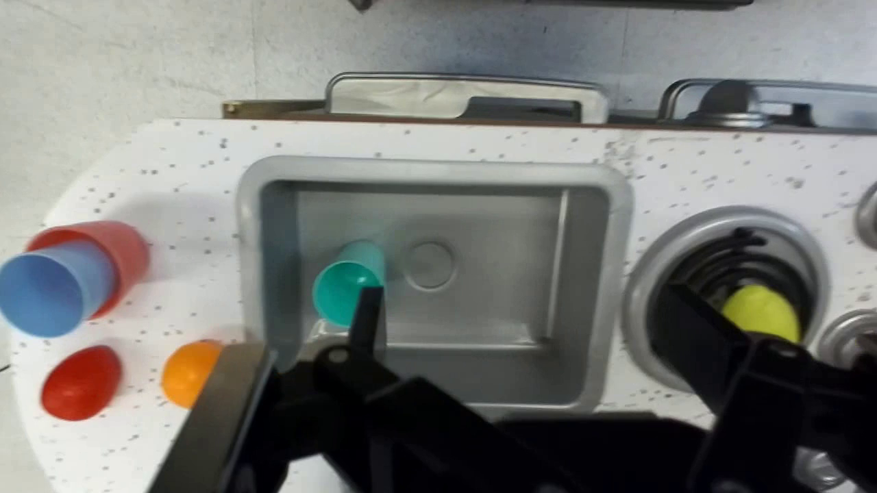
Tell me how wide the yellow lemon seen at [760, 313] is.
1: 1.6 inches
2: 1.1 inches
2
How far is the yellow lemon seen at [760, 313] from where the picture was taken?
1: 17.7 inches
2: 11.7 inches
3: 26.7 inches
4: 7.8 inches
2
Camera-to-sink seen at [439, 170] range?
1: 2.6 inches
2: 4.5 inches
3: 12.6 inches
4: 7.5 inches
3
